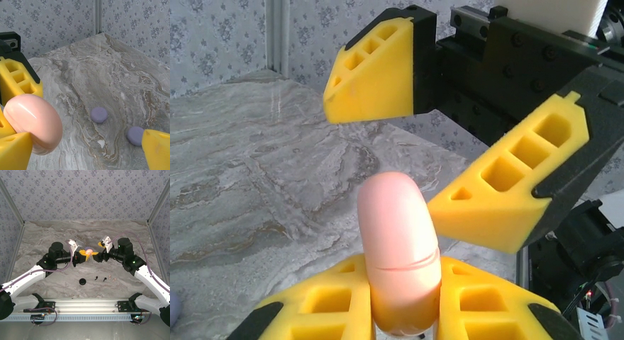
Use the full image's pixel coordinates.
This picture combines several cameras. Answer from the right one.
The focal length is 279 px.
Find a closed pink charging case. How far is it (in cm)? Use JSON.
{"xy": [398, 262], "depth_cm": 6.5}
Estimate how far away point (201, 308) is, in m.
0.292
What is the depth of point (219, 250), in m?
0.341
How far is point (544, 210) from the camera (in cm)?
8.0
